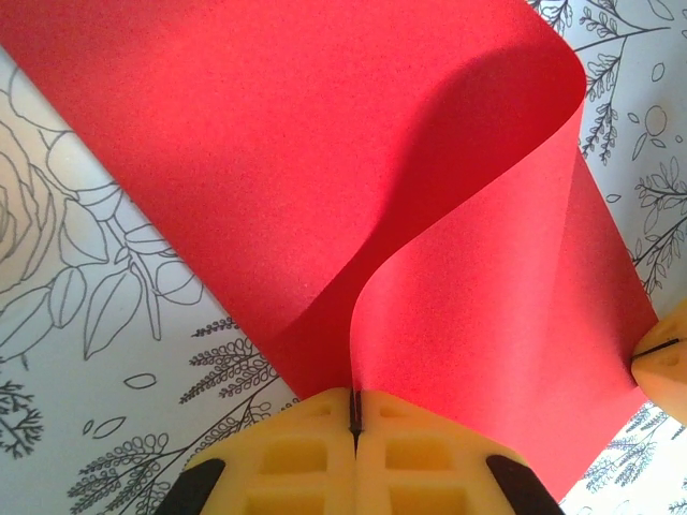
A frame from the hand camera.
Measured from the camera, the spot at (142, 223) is 0.08 metres away.
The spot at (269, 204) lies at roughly 0.09 metres from the camera.
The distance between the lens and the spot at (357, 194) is 0.09 metres.
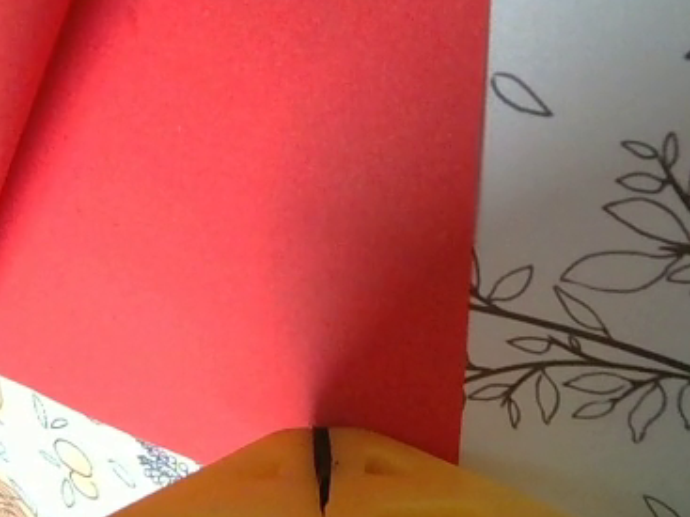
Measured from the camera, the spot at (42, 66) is 0.08 metres away.
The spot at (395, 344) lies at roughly 0.08 metres from the camera.
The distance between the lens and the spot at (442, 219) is 0.07 metres.
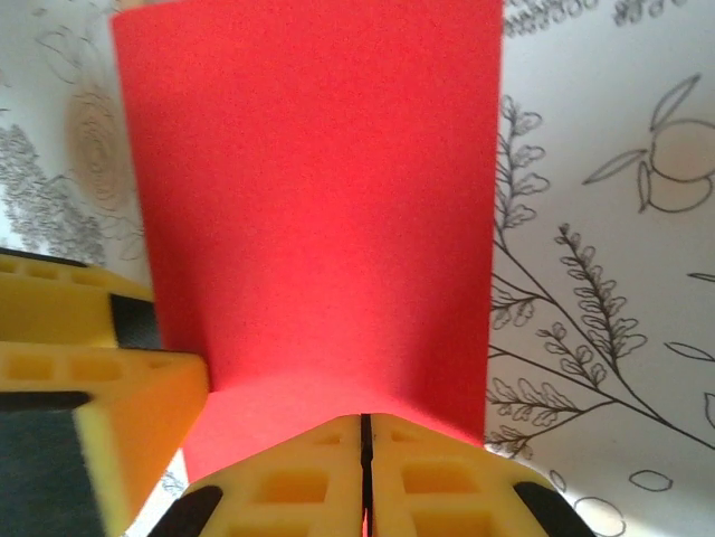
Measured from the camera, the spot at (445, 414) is 0.10 metres away.
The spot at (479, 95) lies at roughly 0.08 metres from the camera.
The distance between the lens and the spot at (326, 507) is 0.06 metres.
